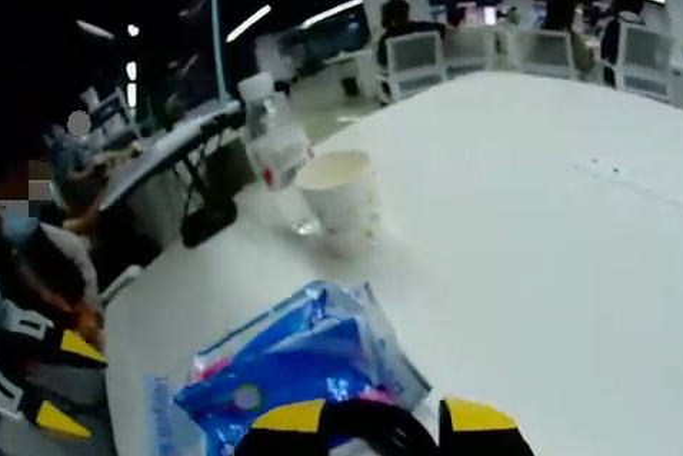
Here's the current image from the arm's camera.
Judging by eye, the paper cup is 254 mm from the camera.
Measured across, the paper cup comes to 53 mm.
Measured end to end, the paper cup is approximately 96 mm.
